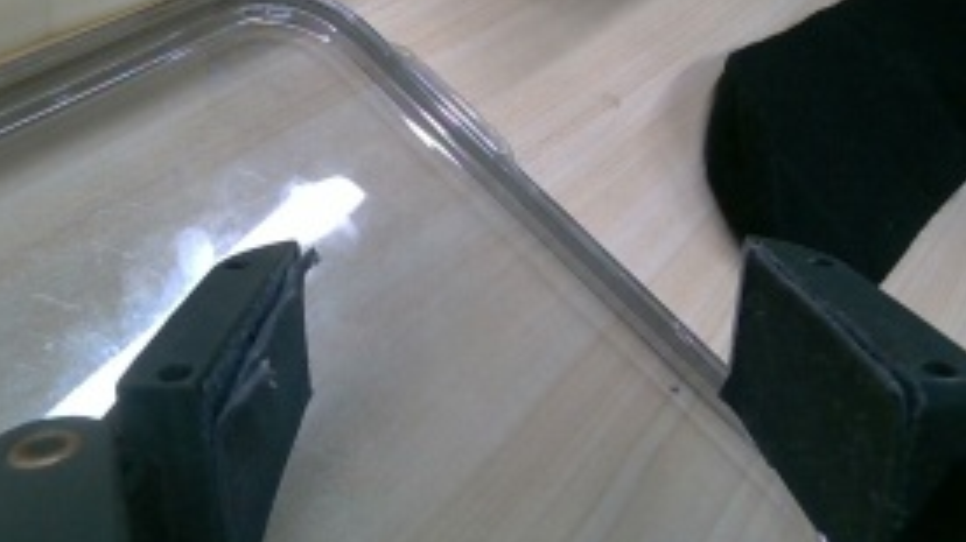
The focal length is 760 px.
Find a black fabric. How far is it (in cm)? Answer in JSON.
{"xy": [862, 117], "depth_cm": 25.6}
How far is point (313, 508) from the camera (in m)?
0.132
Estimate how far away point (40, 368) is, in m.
0.127
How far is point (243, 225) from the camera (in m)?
0.154
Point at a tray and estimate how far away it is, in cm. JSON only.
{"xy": [537, 515], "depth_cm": 14.7}
